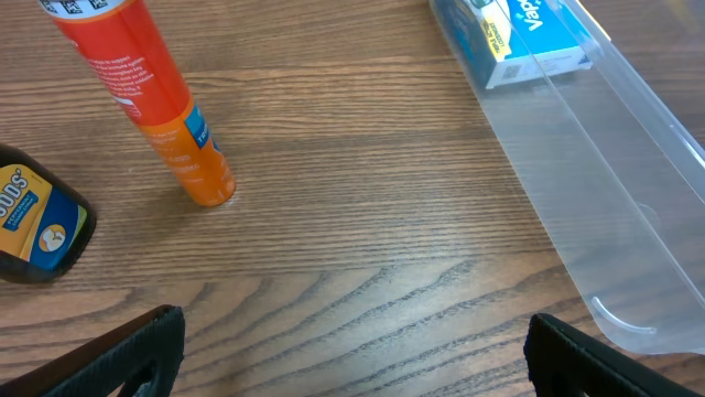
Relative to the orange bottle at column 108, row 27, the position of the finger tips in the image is lower.
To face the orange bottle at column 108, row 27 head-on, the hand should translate 81 mm left and 72 mm up.
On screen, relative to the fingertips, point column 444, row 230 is higher.
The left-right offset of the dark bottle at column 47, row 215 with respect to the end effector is 149 mm left.
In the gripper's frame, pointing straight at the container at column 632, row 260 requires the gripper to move down.
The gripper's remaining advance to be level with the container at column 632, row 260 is 89 mm.
